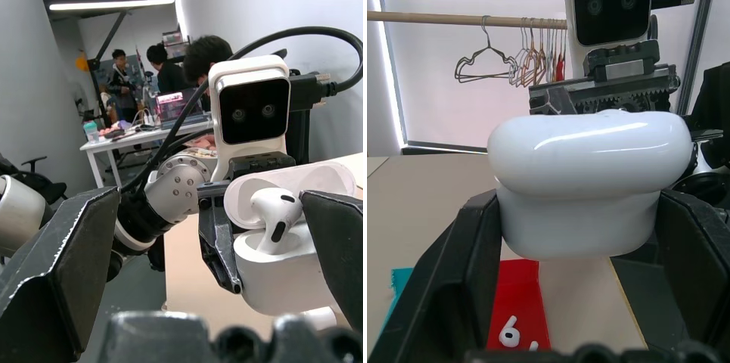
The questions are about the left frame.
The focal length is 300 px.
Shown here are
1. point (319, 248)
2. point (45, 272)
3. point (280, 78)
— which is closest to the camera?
point (45, 272)

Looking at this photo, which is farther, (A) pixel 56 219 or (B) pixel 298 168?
(B) pixel 298 168

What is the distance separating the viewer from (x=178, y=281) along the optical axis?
0.397 m

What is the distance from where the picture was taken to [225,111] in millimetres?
170

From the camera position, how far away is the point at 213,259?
0.434 ft

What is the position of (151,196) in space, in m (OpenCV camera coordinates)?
(-0.027, 0.014, 0.269)

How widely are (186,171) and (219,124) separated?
8.2cm

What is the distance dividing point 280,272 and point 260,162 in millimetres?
82

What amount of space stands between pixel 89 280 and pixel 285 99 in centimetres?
14.4

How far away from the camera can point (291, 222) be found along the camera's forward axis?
0.104 meters

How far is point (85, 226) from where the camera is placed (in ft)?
0.232

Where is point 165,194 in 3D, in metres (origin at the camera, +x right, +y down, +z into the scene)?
(-0.014, 0.012, 0.264)

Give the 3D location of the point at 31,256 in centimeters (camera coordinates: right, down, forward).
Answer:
(-3.0, 1.5, 6.1)

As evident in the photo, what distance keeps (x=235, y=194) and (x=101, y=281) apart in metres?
0.066

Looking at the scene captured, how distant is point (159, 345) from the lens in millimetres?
45

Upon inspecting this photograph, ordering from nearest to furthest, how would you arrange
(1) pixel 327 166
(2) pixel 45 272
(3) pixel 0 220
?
(2) pixel 45 272
(1) pixel 327 166
(3) pixel 0 220

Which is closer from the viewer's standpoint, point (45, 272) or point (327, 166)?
point (45, 272)

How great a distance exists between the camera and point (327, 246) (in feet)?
0.285

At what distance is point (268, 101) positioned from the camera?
0.551ft

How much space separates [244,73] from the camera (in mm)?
169

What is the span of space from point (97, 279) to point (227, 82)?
12.6 cm

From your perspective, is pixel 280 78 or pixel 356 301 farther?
pixel 280 78

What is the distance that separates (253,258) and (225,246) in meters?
0.022
